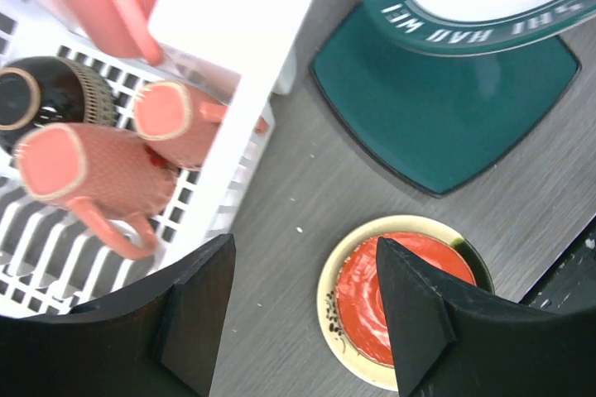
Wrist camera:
Which side of the gripper, from the camera's view, would a correct description put the pink glazed ceramic mug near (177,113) on, right or left? Format: JSON Answer: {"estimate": "left"}
Going by the picture, should the pink glazed ceramic mug be shifted left or right to make it less off-centre? Format: JSON Answer: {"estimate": "right"}
